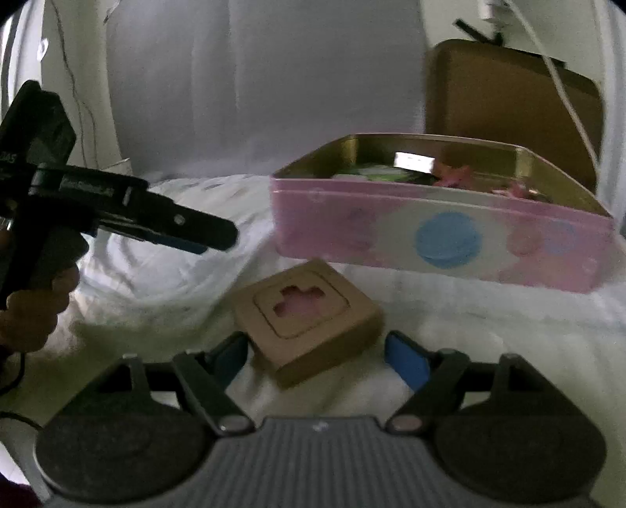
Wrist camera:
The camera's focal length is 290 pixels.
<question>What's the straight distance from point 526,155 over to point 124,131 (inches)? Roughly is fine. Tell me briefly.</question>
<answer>The real-world distance between point 526,155 and point 124,131 is approximately 35 in.</answer>
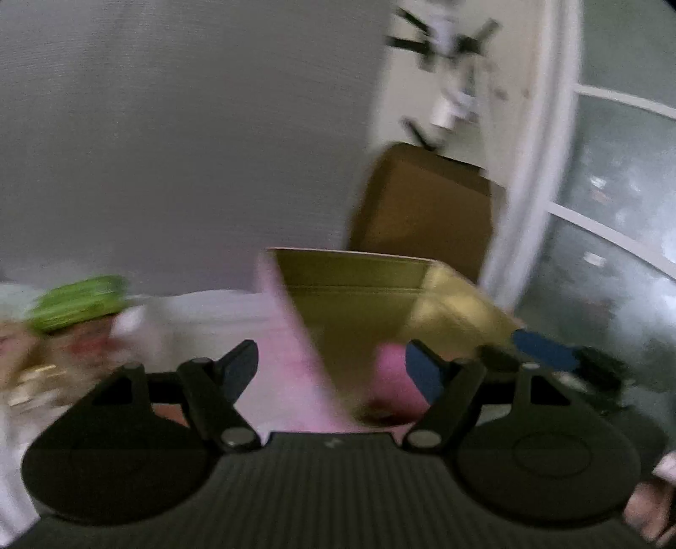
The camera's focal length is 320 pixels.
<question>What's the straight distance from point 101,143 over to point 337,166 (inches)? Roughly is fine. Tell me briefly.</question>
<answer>The real-world distance between point 101,143 and point 337,166 is approximately 13 in.</answer>
